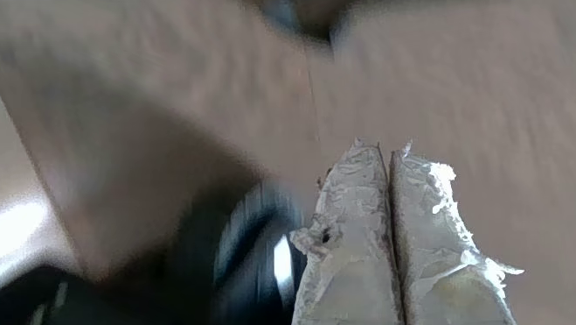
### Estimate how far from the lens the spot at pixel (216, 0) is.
approx. 0.460m

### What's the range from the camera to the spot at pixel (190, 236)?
approx. 0.460m

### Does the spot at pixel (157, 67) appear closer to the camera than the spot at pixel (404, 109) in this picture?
no

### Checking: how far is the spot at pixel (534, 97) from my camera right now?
approx. 0.357m

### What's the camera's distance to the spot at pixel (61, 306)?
approx. 0.413m

